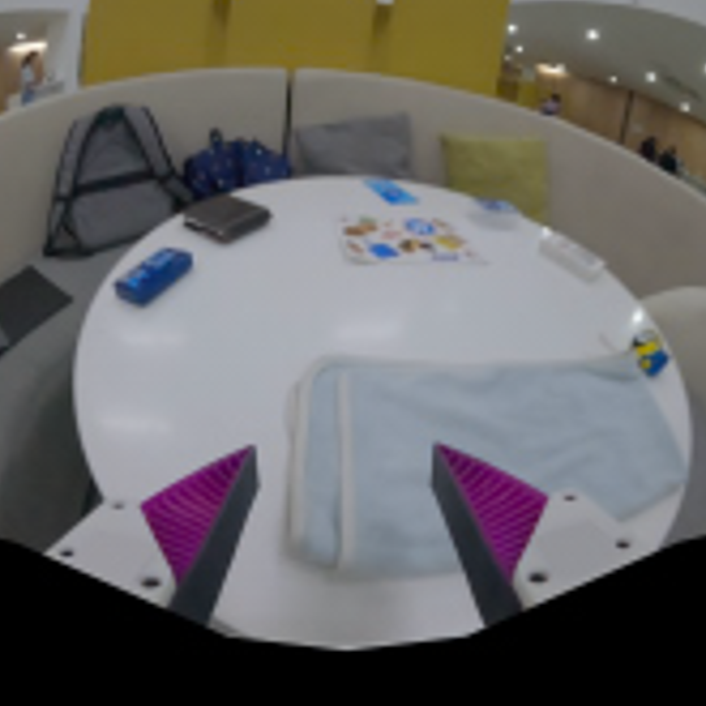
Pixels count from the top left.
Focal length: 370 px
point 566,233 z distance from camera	1.211 meters
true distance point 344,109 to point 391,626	1.425 meters
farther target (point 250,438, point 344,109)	point 344,109
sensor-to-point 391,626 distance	0.183 meters
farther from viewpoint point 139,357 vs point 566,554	point 139,357
